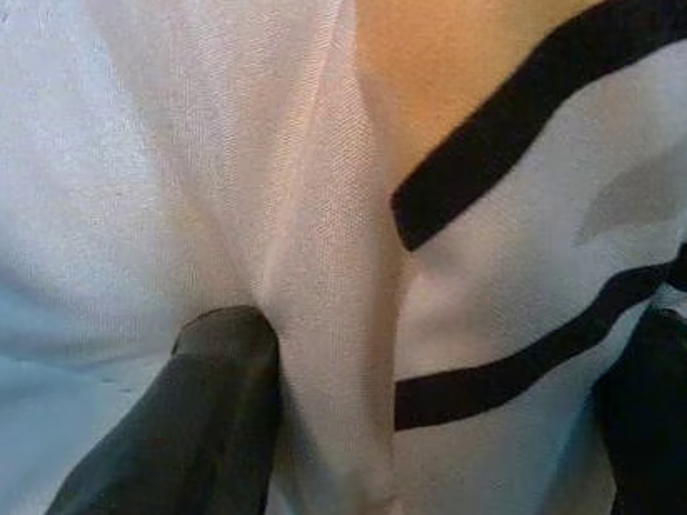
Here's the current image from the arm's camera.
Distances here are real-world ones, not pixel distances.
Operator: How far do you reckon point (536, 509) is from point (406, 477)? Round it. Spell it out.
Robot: Two centimetres.
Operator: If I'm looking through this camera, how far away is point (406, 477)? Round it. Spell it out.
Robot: Eight centimetres.
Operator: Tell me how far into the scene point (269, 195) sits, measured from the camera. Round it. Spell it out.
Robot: Eight centimetres.
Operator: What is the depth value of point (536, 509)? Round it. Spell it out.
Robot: Eight centimetres.
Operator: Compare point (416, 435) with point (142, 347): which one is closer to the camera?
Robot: Point (416, 435).
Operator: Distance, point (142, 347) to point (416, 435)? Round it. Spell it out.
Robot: Four centimetres.
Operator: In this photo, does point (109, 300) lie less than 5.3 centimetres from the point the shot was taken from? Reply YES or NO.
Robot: NO.
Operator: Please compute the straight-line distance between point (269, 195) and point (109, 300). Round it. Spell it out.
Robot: Three centimetres.
